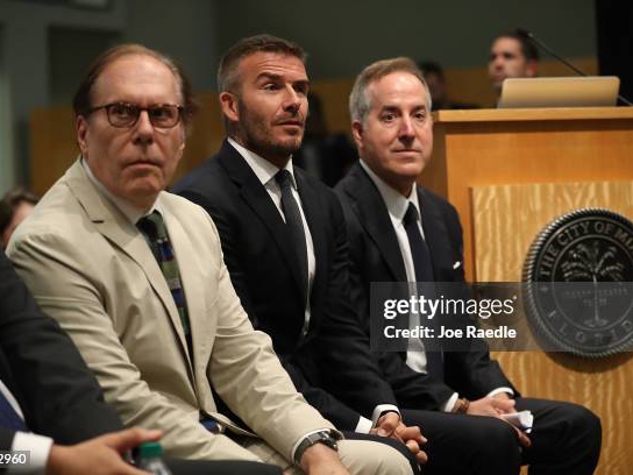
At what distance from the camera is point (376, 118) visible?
3580 mm

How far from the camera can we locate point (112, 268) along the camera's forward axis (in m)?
2.28

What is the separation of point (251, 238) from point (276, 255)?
0.08 m

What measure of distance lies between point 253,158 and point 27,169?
743 centimetres

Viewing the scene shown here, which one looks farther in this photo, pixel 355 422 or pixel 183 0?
pixel 183 0

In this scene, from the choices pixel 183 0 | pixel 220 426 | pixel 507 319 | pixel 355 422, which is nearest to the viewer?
pixel 220 426

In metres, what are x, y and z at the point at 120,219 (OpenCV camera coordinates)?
(-0.42, -0.04, 2.38)

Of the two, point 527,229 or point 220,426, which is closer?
point 220,426

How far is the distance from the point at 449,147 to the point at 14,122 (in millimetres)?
6958

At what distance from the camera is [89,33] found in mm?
10363

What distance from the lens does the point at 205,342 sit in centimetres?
245

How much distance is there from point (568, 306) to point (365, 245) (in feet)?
2.39

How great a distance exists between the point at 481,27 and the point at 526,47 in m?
3.23

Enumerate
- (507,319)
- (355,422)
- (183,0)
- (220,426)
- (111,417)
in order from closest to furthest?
1. (111,417)
2. (220,426)
3. (355,422)
4. (507,319)
5. (183,0)

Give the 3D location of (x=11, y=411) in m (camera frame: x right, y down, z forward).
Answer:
(-0.54, 0.31, 1.97)

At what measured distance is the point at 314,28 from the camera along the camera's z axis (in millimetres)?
9992

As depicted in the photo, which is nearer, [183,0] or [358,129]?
[358,129]

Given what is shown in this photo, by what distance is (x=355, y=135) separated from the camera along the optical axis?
3.66 m

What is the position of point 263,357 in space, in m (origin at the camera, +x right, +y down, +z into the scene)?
(-0.12, 0.28, 2.58)

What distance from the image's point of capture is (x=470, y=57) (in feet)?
29.9

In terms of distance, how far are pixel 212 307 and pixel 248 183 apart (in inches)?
24.9

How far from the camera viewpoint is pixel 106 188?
2.39 metres

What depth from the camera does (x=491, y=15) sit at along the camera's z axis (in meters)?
9.01
